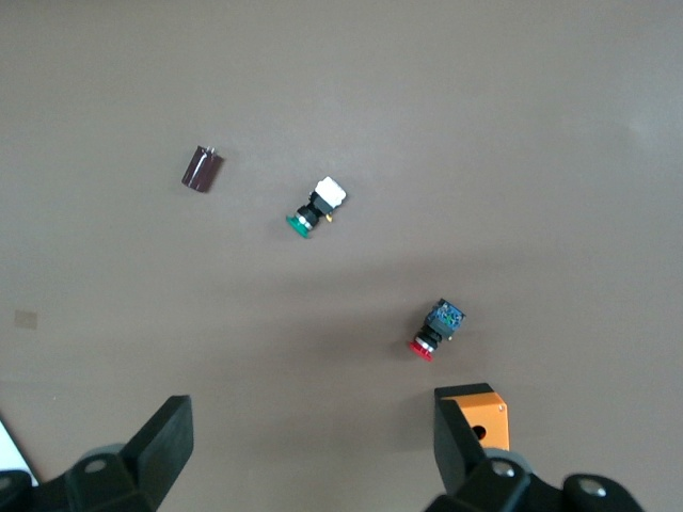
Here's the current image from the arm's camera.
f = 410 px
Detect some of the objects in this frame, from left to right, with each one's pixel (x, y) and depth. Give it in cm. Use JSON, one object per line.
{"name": "dark brown cylinder", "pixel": [205, 164], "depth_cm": 50.7}
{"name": "orange block", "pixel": [487, 413], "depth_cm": 50.9}

